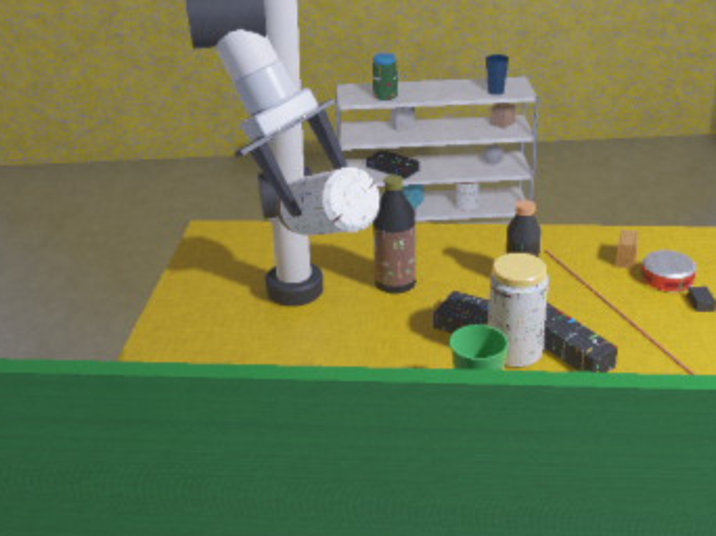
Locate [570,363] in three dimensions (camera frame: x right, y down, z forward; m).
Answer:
(0.309, 0.138, 1.339)

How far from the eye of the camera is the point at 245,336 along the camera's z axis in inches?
56.77

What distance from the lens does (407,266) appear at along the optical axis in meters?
1.505

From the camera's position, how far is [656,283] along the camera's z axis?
1.493 meters

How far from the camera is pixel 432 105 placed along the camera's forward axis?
2922mm

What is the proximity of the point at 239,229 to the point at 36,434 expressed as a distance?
90.3 centimetres

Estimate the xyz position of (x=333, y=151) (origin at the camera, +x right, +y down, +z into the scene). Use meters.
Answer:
(-0.027, -0.133, 1.057)

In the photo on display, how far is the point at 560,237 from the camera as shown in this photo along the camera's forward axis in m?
1.663

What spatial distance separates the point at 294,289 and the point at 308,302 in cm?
3.6

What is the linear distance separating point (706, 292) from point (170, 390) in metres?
0.961

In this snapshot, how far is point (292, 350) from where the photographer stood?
140.4cm

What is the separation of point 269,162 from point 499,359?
0.412 metres

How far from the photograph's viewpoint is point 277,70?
100.4 centimetres

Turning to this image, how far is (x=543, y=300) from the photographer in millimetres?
1296

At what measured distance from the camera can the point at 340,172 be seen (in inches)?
39.32

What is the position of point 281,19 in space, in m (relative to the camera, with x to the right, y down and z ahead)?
(-0.100, -0.327, 1.217)

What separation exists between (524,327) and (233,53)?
574 mm
